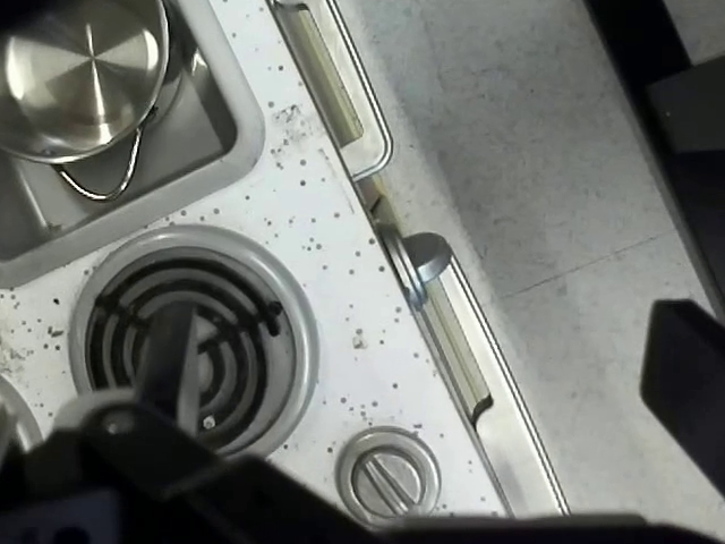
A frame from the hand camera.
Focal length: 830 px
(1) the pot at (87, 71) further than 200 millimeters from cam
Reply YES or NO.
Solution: YES
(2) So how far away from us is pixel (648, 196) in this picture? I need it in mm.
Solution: 986
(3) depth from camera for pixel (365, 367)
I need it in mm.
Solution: 434
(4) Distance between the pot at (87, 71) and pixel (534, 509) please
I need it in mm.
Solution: 399
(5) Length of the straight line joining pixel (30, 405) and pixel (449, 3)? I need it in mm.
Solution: 723
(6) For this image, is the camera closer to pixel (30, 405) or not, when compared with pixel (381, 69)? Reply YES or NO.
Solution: YES
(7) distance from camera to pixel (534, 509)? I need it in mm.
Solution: 571
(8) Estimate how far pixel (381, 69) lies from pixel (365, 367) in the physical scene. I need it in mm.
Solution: 641
